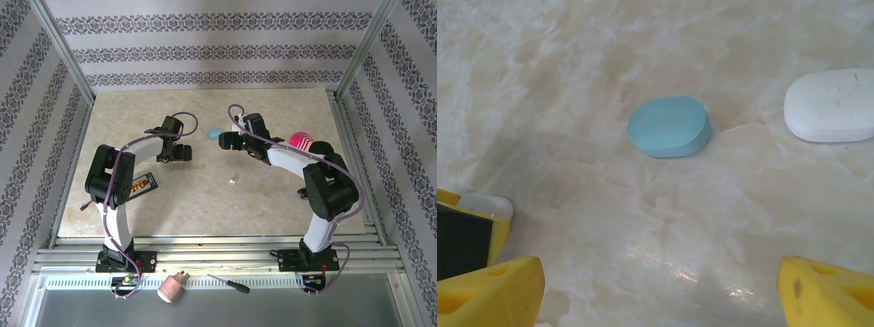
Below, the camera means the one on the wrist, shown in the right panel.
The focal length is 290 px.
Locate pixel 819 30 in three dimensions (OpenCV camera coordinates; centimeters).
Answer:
(12.2, -9.9, 21.1)

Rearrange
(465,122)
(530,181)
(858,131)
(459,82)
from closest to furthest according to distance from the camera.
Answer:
1. (858,131)
2. (530,181)
3. (465,122)
4. (459,82)

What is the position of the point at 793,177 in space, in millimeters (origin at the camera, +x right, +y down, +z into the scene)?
(88, 9, 182)

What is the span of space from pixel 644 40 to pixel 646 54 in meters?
0.017

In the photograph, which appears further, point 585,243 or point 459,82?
point 459,82

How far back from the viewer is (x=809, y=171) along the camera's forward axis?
18.0 cm

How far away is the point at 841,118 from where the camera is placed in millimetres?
160

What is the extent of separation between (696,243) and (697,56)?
0.505ft

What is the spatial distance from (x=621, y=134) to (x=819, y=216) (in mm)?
157

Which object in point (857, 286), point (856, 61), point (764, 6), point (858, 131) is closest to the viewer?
point (857, 286)

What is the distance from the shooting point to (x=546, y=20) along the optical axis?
13.64 inches

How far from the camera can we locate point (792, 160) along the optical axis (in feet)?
0.611

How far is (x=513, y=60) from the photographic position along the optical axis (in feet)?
1.125

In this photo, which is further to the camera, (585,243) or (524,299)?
(585,243)

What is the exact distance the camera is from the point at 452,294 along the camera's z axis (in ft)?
0.234

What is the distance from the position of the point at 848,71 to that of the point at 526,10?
14.84 inches

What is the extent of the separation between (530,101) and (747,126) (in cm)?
22.5

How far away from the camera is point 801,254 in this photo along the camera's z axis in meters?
0.166

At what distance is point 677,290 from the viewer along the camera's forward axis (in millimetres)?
185

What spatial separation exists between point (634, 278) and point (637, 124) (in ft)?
0.356

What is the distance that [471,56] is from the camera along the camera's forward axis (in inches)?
15.05

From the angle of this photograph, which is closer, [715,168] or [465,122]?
[715,168]

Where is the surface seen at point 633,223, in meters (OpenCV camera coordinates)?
(-0.016, 0.045, 0.213)
